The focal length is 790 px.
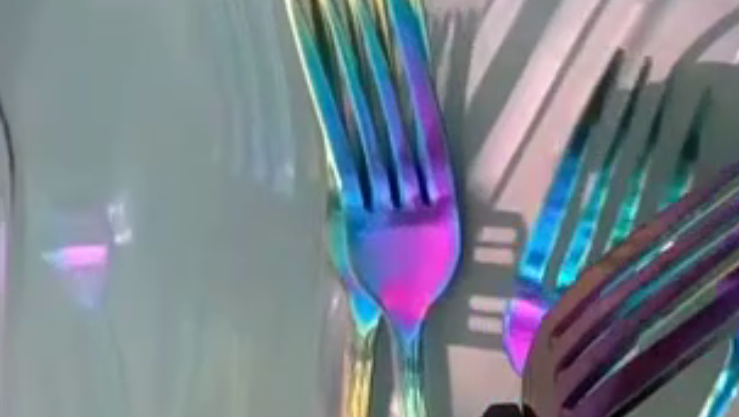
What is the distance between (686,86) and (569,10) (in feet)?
0.089

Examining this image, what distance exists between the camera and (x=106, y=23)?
7.65 inches

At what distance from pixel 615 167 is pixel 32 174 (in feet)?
0.461

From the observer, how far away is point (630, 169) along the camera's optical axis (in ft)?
0.498

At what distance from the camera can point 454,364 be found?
16.6cm

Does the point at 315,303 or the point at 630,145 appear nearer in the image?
the point at 630,145

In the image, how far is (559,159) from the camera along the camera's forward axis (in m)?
0.157

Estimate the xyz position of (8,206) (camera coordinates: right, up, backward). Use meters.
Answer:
(-0.090, 0.000, -0.209)

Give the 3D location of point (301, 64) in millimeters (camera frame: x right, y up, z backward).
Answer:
(-14, 31, -178)

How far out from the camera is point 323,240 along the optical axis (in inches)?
7.04

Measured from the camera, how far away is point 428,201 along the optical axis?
160 mm

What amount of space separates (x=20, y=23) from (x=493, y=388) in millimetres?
141

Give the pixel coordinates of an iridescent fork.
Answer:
(713, 252)

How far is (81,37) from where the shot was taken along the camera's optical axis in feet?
0.646

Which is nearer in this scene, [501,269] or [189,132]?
[501,269]

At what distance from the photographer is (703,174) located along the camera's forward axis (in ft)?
0.482

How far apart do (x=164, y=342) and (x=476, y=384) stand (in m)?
0.079

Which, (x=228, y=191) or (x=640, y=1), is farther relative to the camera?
(x=228, y=191)
